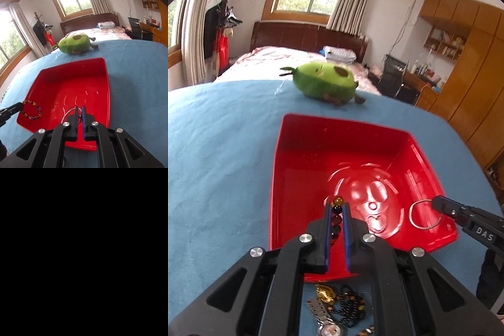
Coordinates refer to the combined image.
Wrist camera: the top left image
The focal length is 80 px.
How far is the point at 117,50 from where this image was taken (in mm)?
352

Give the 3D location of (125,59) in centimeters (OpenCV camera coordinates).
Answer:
(17.8, -10.4, 29.2)

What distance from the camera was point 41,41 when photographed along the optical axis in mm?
1736

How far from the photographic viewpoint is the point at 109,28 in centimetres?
162.8

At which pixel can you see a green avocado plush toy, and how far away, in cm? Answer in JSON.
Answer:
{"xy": [74, 43], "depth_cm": 37.2}

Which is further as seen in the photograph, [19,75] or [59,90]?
[19,75]

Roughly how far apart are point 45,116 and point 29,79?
1.108 ft

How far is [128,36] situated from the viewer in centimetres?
128.6

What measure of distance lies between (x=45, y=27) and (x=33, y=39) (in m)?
0.52

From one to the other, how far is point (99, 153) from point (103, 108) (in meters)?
0.16

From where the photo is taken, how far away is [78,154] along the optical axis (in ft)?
0.42

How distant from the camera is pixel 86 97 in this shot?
233 mm

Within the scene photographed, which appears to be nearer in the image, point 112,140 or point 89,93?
point 112,140

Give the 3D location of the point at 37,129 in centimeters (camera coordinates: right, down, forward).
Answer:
(-14.7, 14.3, 19.4)

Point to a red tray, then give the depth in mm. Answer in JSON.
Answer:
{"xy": [49, 82], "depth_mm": 322}

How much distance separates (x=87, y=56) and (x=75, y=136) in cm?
36.3

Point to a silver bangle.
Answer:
(67,113)

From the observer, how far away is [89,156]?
4.83 inches

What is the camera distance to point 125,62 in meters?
0.28

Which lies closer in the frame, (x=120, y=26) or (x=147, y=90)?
(x=147, y=90)
